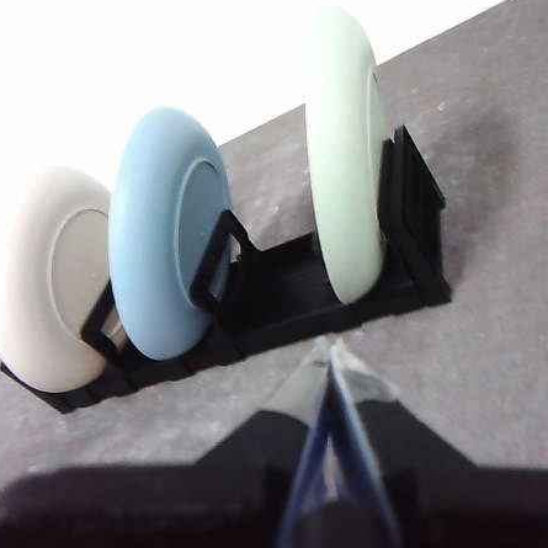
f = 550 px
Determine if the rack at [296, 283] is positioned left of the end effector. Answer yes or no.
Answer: Yes.
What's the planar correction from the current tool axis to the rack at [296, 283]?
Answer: 3.0 cm to the left; 12.8 cm down.
